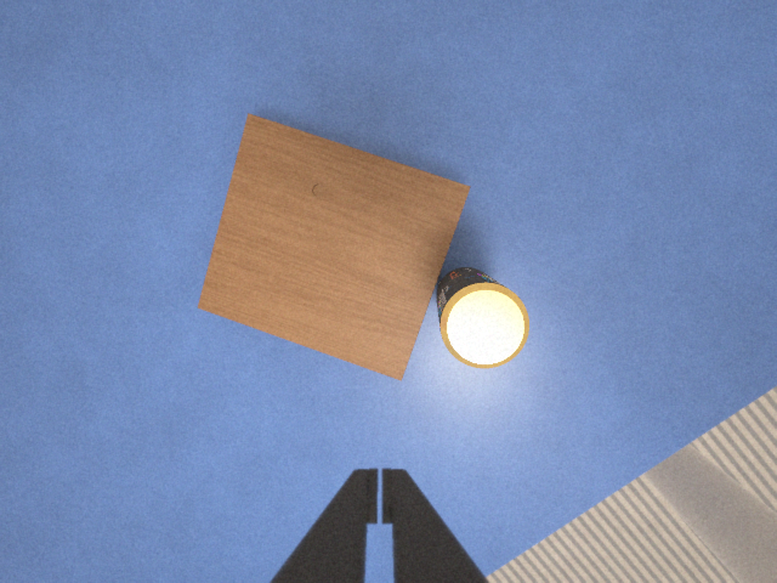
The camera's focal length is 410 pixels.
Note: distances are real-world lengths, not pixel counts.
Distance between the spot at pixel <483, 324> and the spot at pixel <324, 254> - 0.157 m
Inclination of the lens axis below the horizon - 81°
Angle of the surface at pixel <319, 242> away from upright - 90°
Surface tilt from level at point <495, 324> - 0°
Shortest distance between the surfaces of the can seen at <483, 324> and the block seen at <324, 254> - 0.004 m
